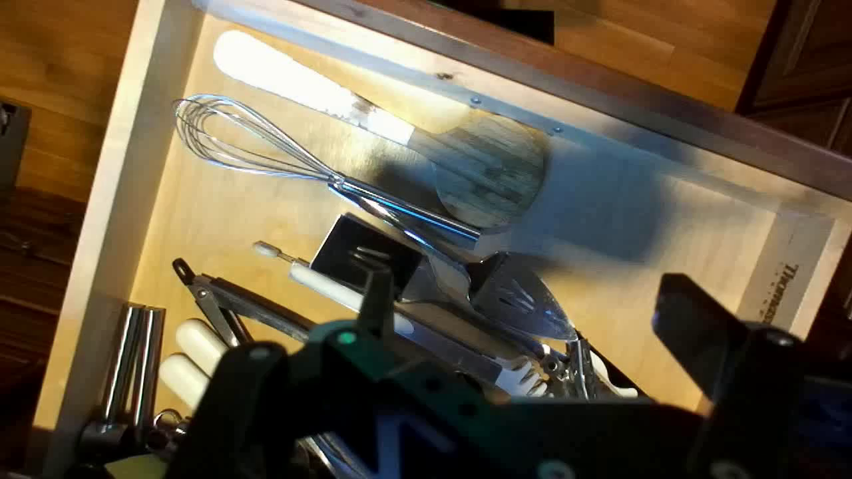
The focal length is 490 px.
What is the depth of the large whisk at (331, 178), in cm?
43.8
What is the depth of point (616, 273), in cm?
47.6
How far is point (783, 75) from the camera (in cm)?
118.5
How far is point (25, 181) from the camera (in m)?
1.190
